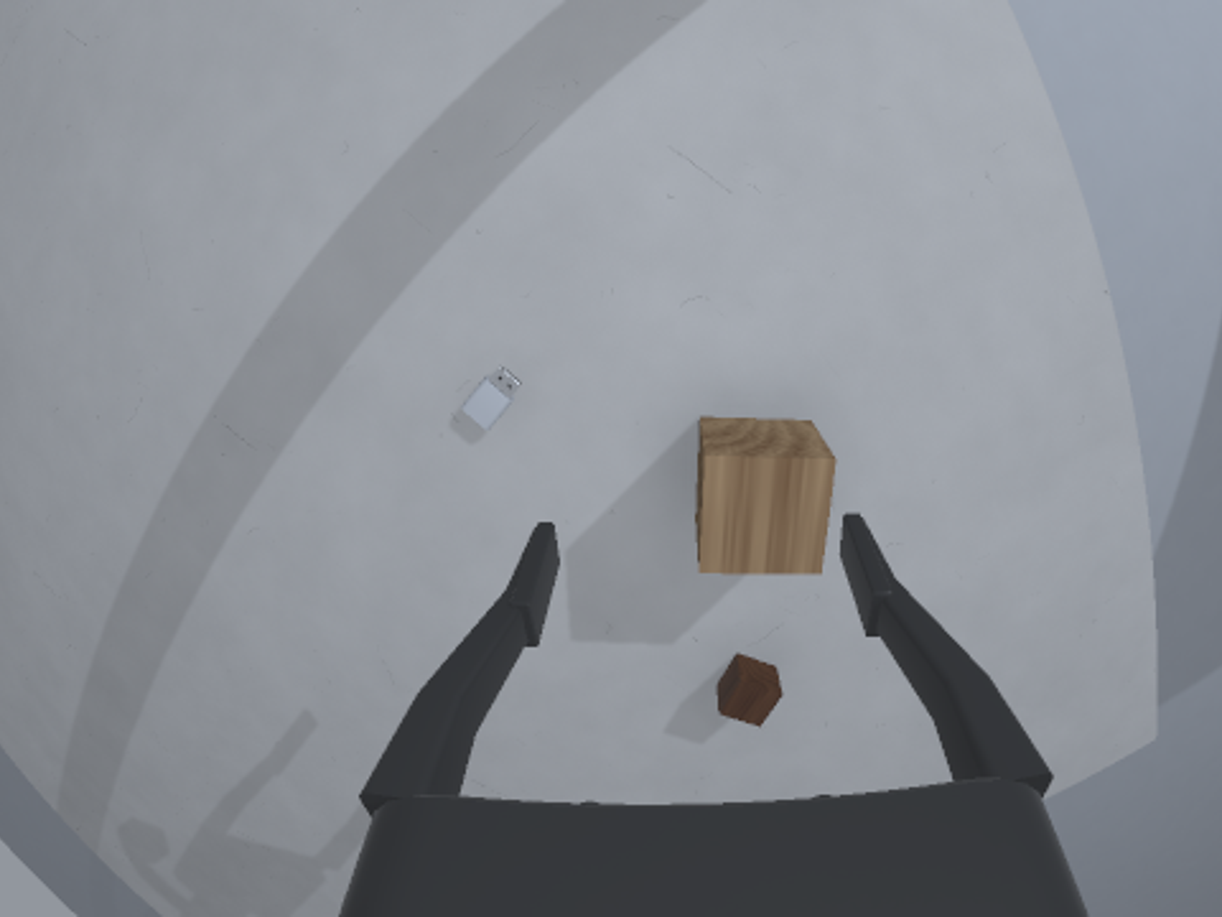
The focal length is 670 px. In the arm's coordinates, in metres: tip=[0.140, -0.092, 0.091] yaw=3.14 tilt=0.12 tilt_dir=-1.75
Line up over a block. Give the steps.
Block: pixel (762, 495)
Spot straight below the gripper: (688, 395)
Gap right in the picture ≈ 0.030 m
Gap up in the picture ≈ -0.031 m
Picture right, in the arm's axes = (cos(yaw), sin(yaw)) = (cos(3.14), sin(3.14)) = (-1.000, 0.002)
Picture up, in the arm's axes = (-sin(yaw), cos(yaw)) = (-0.002, -1.000)
Move = gap right × picture right + gap up × picture up = 0.030 × (-1.000, 0.002) + (-0.031) × (-0.002, -1.000) = (-0.030, 0.031) m
Goal = tip + move = (0.140, -0.092) + (-0.030, 0.031) = (0.110, -0.061) m
Length of the move = √((-0.030)² + 0.031²) = 0.043 m
Lined up before the move (within 0.02 m)? 0.043 ≥ 0.02, so no
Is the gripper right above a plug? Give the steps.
Plug: pixel (492, 398)
Spot straight below the gripper: (688, 395)
Gap right in the picture ≈ -0.095 m
Gap up in the picture ≈ 0.005 m
Picture right, in the arm's axes = (cos(yaw), sin(yaw)) = (cos(3.14), sin(3.14)) = (-1.000, 0.002)
Picture up, in the arm's axes = (-sin(yaw), cos(yaw)) = (-0.002, -1.000)
Move = gap right × picture right + gap up × picture up = -0.095 × (-1.000, 0.002) + 0.005 × (-0.002, -1.000) = (0.095, -0.005) m
Goal = tip + move = (0.140, -0.092) + (0.095, -0.005) = (0.235, -0.097) m
Length of the move = √(0.095² + (-0.005)²) = 0.095 m
Lined up (within 0.02 m)? 0.095 ≥ 0.02, so no
